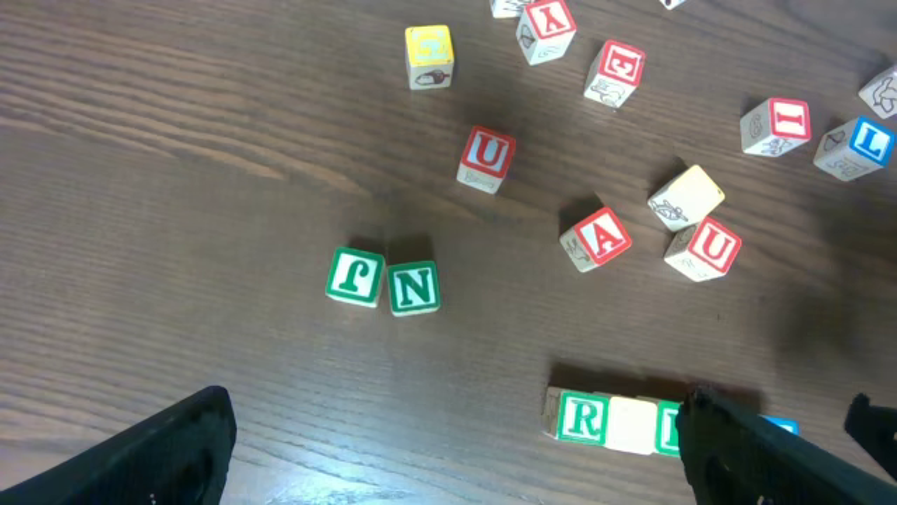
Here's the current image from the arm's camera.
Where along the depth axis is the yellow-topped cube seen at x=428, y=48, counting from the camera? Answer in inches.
12.1 inches
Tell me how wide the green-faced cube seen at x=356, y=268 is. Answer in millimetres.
30 millimetres
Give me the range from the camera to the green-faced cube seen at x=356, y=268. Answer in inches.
10.8 inches
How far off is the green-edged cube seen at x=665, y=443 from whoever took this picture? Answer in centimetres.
26.8 centimetres
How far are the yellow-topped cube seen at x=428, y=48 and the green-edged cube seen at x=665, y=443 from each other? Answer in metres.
0.291 metres
